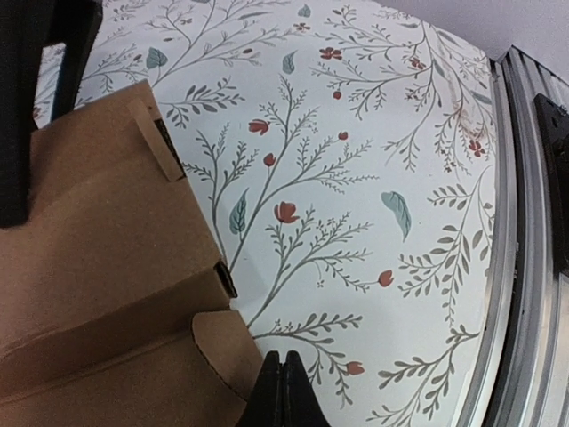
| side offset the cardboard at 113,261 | 4.8 cm to the left |
